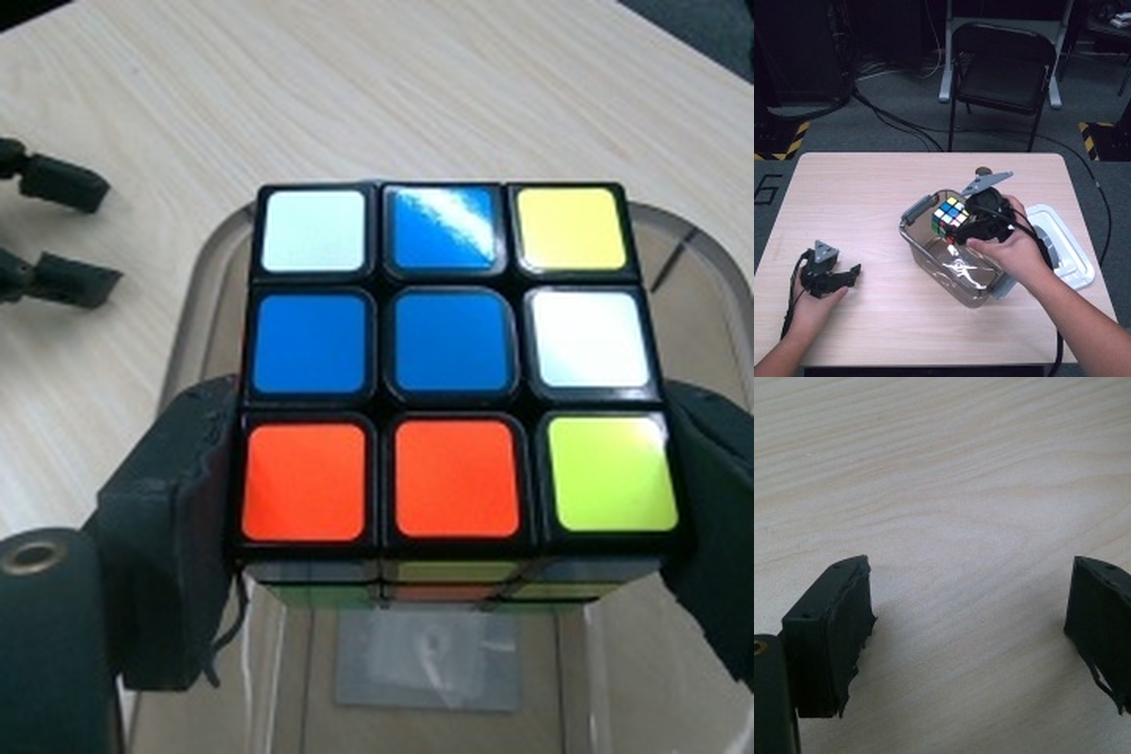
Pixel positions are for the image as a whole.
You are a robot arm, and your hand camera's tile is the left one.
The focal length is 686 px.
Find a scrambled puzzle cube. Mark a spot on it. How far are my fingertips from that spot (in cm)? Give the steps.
Where the fingertips would meet: pixel (435, 416), depth: about 11.2 cm
Scrambled puzzle cube: pixel (457, 378), depth: about 9.0 cm
Ahead = object depth - fingertip depth = 9.0 - 11.2 = -2.2 cm
Right of the fingertips: about 0.1 cm
Down from the fingertips: about -0.6 cm
Distance = sqrt(ahead^2 + right^2 + down^2) = sqrt((-2.2)^2 + 0.1^2 + (-0.6)^2) = 2.3 cm
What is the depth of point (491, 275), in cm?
9.7
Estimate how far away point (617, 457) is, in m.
0.085
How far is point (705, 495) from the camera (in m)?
0.079
